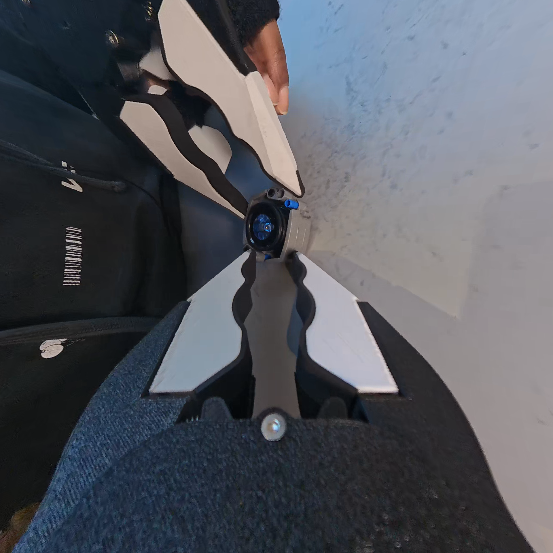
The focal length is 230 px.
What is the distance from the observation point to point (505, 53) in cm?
11.0

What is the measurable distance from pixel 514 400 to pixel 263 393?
0.451 ft

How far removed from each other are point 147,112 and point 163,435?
0.512ft

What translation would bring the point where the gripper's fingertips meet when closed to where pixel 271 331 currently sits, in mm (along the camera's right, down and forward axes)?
(-4, 56, 23)

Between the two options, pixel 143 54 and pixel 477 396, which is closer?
pixel 477 396

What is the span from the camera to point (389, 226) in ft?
0.437

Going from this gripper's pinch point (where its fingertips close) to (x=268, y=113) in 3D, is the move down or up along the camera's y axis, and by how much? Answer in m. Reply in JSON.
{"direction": "up", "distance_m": 0.067}

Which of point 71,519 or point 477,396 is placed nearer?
point 71,519

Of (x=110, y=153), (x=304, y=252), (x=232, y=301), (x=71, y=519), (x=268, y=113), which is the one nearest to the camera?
(x=71, y=519)

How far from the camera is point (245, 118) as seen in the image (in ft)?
0.384

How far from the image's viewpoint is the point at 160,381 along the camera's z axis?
65 millimetres

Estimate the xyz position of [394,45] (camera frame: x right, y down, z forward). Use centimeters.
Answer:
(7.3, -14.3, 14.3)

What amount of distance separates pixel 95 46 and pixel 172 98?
4.0 cm

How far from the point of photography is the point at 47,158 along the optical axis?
182 mm

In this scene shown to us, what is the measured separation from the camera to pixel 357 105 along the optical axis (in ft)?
0.506

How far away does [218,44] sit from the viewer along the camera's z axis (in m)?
0.101

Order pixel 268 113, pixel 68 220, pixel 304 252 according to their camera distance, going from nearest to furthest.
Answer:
pixel 268 113, pixel 304 252, pixel 68 220

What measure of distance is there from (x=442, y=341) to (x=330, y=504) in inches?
3.96

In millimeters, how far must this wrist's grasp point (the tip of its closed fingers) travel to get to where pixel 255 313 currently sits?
59

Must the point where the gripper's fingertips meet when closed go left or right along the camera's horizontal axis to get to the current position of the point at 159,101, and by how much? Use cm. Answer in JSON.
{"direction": "left", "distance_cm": 6.6}

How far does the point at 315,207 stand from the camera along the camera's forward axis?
0.541ft

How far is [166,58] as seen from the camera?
10.9cm

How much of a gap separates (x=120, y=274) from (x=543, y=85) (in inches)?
10.68

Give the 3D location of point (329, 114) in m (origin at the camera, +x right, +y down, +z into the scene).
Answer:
(0.038, -0.116, 0.167)

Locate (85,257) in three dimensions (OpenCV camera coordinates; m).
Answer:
(-0.147, -0.014, 0.178)

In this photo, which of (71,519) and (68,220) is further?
(68,220)

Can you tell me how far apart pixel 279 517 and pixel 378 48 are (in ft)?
0.746
